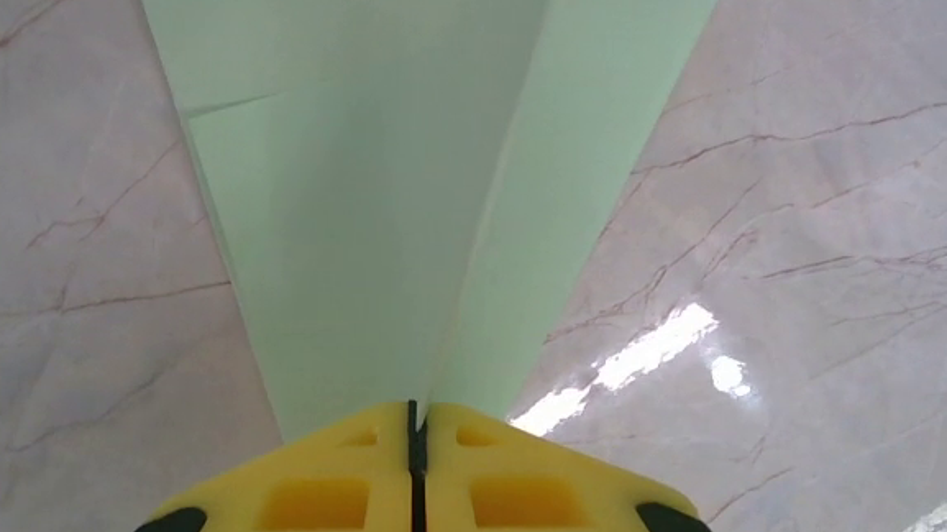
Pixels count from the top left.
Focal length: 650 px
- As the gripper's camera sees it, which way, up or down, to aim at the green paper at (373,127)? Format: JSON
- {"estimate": "up"}
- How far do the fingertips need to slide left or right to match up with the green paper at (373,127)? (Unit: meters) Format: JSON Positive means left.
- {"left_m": 0.007}
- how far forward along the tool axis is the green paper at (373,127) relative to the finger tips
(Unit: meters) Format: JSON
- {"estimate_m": 0.027}
